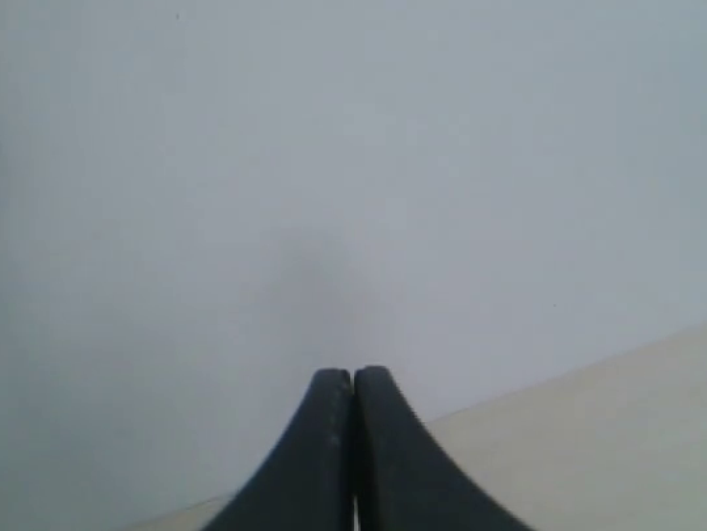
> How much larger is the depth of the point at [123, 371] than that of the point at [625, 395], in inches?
5.1 inches
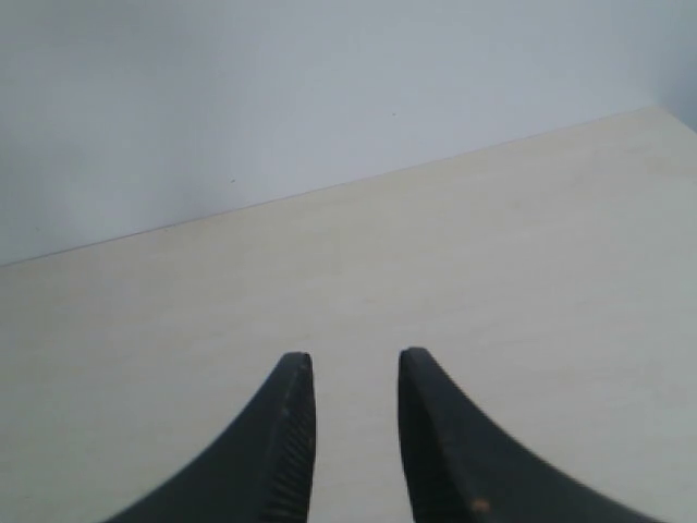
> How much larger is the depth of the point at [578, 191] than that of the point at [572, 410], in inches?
7.1 inches
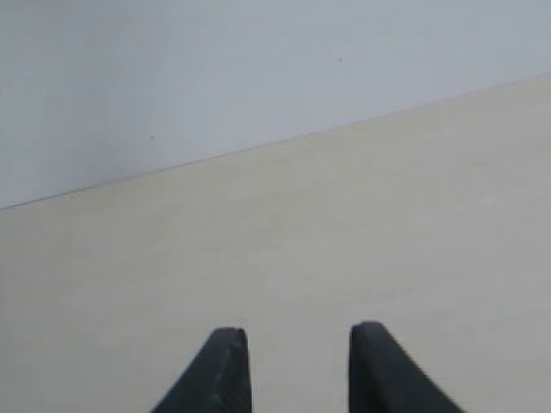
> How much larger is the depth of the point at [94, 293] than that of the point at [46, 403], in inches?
3.1 inches
